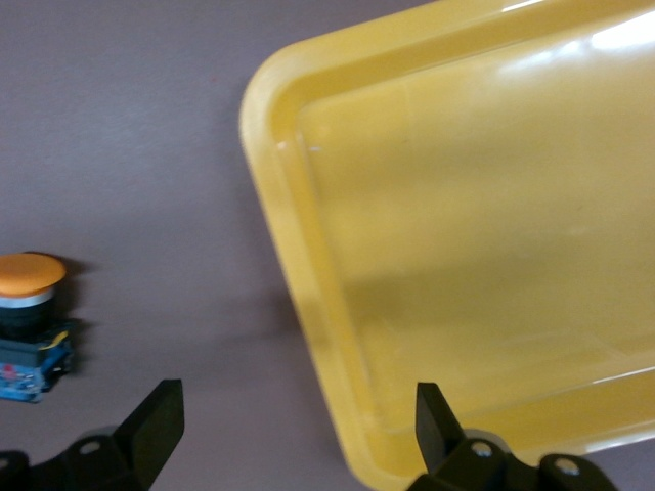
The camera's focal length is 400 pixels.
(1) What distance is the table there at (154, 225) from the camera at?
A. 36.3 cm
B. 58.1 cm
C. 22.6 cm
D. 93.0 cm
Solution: C
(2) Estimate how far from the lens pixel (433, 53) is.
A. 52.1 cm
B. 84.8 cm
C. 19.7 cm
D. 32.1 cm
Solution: C
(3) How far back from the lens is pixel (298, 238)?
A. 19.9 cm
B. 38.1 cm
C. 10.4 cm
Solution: A
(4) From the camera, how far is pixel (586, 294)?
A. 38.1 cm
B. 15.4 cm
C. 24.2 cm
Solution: C
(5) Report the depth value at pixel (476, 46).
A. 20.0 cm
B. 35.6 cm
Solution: A
